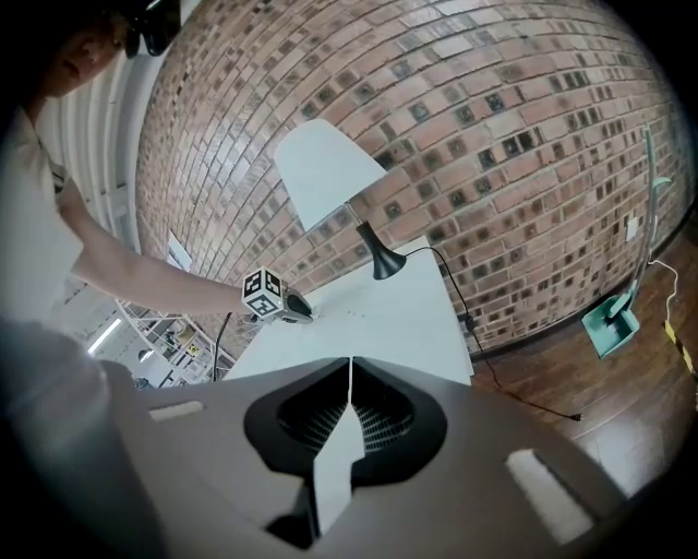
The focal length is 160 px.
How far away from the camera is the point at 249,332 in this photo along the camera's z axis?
1.173 meters

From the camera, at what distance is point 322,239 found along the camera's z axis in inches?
21.58

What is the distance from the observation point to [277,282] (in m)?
0.360

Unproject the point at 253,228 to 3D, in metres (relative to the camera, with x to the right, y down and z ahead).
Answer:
(-0.393, -0.201, 0.594)

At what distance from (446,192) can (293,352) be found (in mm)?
575

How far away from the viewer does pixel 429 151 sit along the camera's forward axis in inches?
12.85

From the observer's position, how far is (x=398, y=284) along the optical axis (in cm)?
34.2

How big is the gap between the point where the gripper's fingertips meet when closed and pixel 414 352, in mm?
134

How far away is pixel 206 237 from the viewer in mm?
702

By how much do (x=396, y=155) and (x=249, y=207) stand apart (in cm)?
54.3

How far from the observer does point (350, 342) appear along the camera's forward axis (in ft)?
0.954

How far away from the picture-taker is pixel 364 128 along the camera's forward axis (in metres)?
0.331

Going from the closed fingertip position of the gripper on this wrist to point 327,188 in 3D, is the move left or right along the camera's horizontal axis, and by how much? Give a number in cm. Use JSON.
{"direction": "left", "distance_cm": 3.2}

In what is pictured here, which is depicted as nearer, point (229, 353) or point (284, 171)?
point (284, 171)

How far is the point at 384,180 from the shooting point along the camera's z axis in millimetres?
398

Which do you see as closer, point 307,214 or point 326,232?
point 307,214

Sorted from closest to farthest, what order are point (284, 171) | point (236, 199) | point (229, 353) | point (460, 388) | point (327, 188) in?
point (460, 388)
point (327, 188)
point (284, 171)
point (236, 199)
point (229, 353)

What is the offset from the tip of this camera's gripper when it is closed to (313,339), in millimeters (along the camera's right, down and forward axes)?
(-83, 93, 272)

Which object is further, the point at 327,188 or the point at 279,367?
the point at 279,367

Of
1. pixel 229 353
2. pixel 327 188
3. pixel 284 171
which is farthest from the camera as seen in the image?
pixel 229 353

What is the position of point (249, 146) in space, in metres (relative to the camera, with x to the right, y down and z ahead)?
(-0.340, -0.441, 0.410)

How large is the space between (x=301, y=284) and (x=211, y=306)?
42.0cm

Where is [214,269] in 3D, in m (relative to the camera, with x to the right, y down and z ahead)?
(-0.830, -0.057, 0.832)

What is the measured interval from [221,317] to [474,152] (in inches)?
71.18

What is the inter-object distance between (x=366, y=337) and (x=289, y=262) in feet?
1.608

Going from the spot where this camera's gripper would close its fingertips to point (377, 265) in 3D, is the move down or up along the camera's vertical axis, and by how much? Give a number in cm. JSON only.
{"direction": "up", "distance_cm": 8.5}

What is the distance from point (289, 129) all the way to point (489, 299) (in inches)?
34.08
